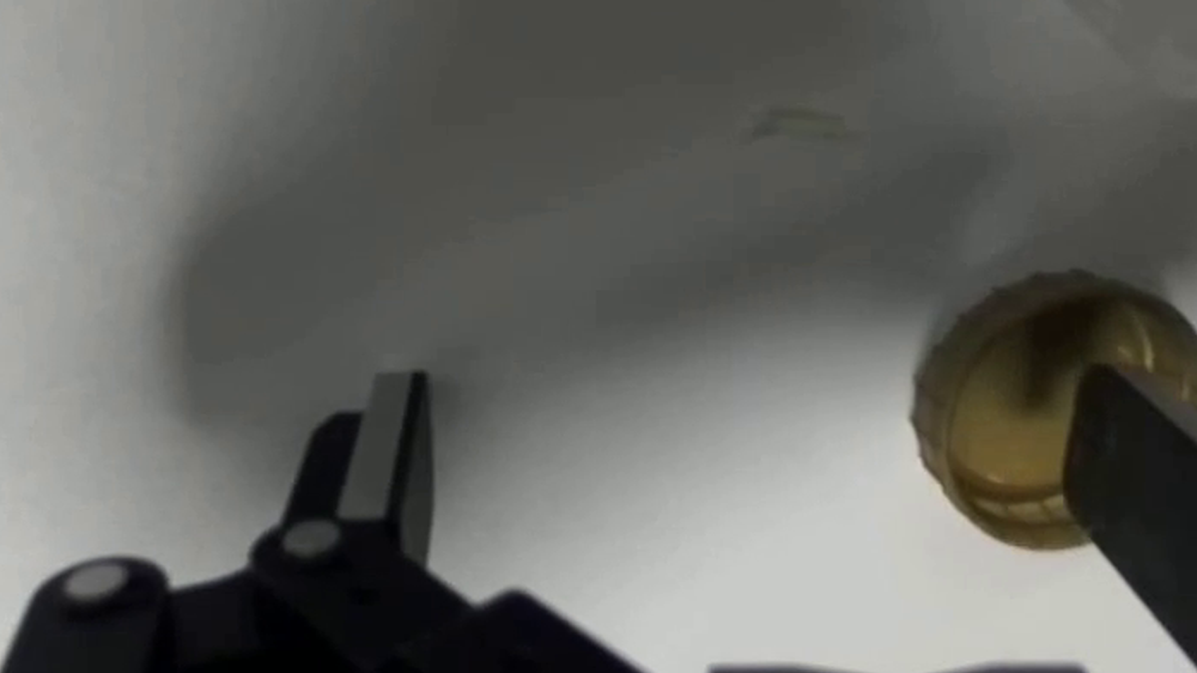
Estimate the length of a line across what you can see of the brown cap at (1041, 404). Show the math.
Actual size ≈ 4.0 cm
Endpoints: (954, 505), (1143, 289)
Size in pixels = √((1143 - 954)² + (505 - 289)²) = 287 px
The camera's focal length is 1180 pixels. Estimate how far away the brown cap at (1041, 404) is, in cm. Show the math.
Distance from the camera = focal length · actual size / size in pixels = 1180 · 4.0 / 287 = 16.4 cm
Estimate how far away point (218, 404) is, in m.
0.150
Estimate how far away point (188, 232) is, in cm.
14.3
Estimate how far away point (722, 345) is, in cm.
16.0
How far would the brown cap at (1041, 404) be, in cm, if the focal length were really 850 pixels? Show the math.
Distance from the camera = focal length · actual size / size in pixels = 850 · 4.0 / 287 = 11.8 cm
